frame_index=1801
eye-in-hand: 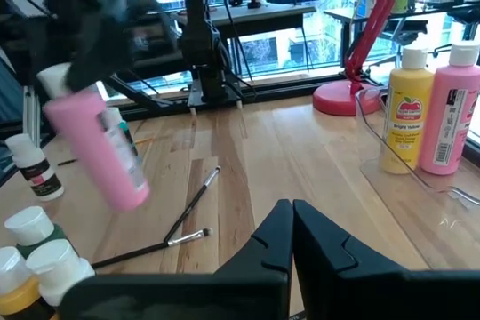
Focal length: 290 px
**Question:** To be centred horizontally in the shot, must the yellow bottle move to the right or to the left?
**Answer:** left

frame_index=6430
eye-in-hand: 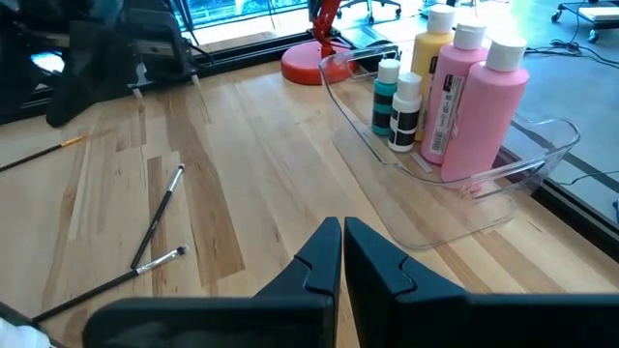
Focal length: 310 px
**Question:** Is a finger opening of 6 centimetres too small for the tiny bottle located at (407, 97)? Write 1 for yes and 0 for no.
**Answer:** 0

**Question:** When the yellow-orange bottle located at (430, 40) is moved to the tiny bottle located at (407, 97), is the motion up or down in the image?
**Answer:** down

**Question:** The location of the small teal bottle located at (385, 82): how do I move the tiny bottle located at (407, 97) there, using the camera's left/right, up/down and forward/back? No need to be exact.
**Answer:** 2 centimetres to the left; 3 centimetres up; 3 centimetres forward

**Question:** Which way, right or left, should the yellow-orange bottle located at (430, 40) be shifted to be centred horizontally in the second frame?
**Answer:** left

